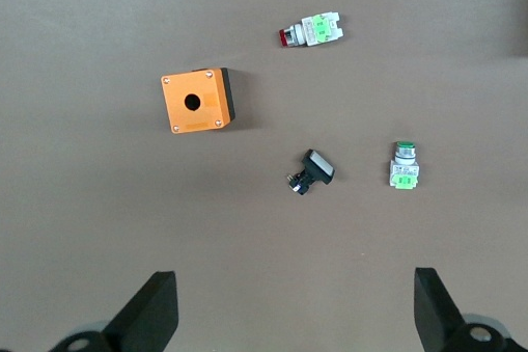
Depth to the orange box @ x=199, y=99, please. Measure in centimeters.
52.4

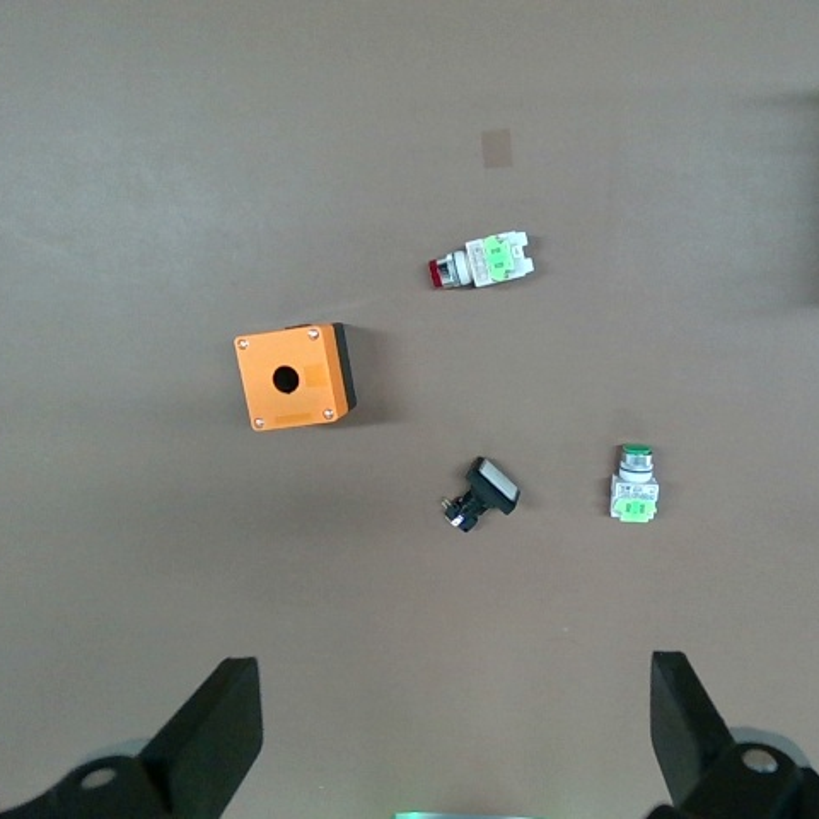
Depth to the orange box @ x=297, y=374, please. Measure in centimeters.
52.4

